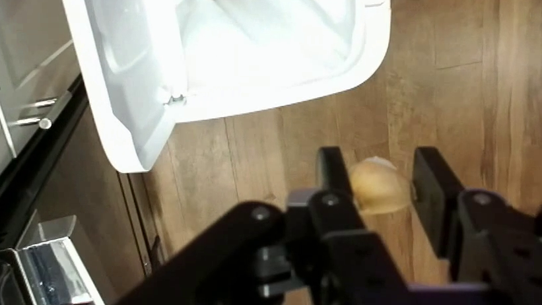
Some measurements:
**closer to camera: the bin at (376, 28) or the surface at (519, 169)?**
The bin at (376, 28) is closer to the camera.

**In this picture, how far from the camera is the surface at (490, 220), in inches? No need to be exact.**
I'd say 5 in.

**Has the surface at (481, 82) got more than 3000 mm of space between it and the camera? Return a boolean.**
false

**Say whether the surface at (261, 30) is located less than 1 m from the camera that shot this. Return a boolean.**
true

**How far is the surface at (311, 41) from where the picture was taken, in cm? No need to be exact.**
It's 76 cm away.

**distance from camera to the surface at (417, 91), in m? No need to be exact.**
Roughly 1.34 m from the viewpoint.

